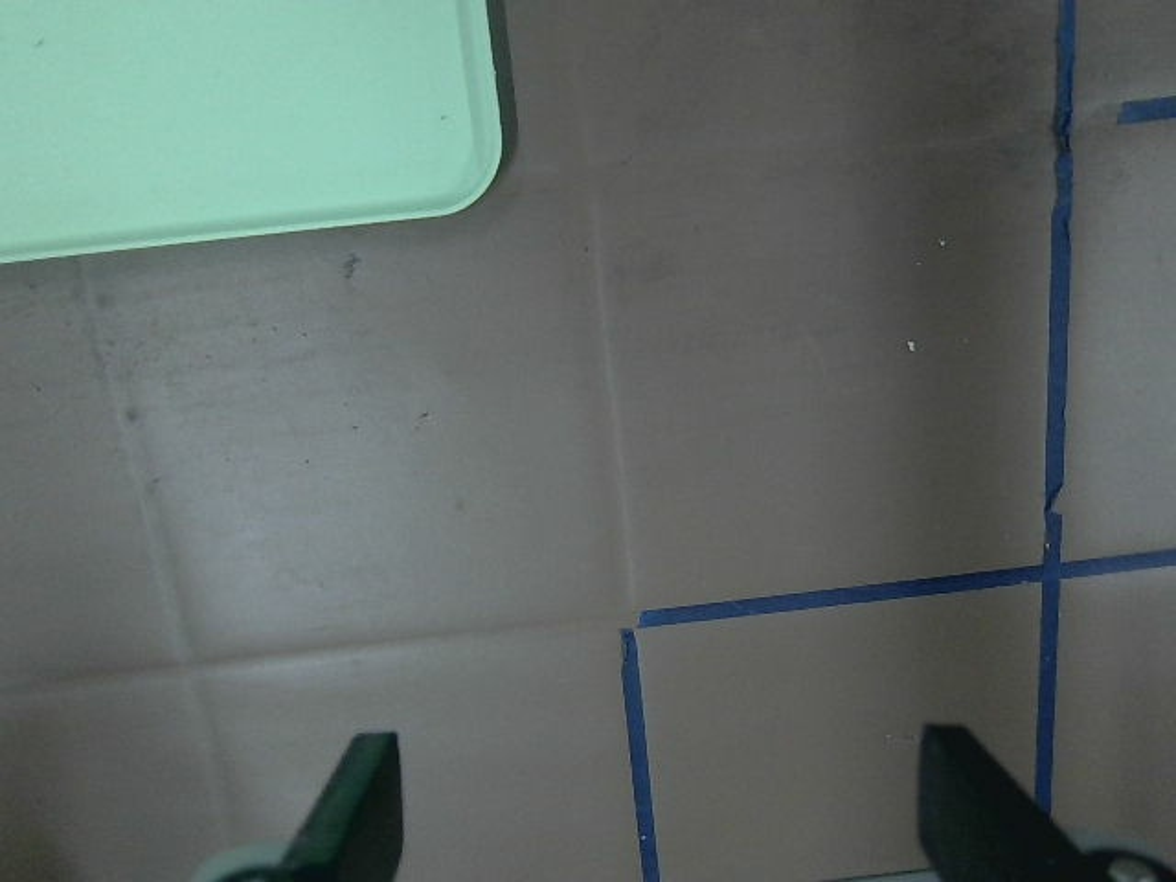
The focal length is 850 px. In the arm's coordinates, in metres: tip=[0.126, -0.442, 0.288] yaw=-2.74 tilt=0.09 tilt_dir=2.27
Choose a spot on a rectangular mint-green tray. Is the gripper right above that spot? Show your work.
Rectangular mint-green tray: at (166, 120)
Going straight down, the gripper lands at: (604, 450)
Offset right in the image: about -0.199 m
Offset up in the image: about 0.166 m
Image right, in the arm's axes = (cos(yaw), sin(yaw)) = (cos(-2.74), sin(-2.74)) = (-0.920, -0.391)
Image up, in the arm's axes = (-sin(yaw), cos(yaw)) = (0.391, -0.920)
Move = offset right * image right + offset up * image up = -0.199 * (-0.920, -0.391) + 0.166 * (0.391, -0.920) = (0.248, -0.075) m
Target = tip + move = (0.126, -0.442) + (0.248, -0.075) = (0.374, -0.517) m
Distance to move = sqrt(0.248^2 + (-0.075)^2) = 0.259 m
Lined up (within 0.02 m)? 0.259 >= 0.02, so no
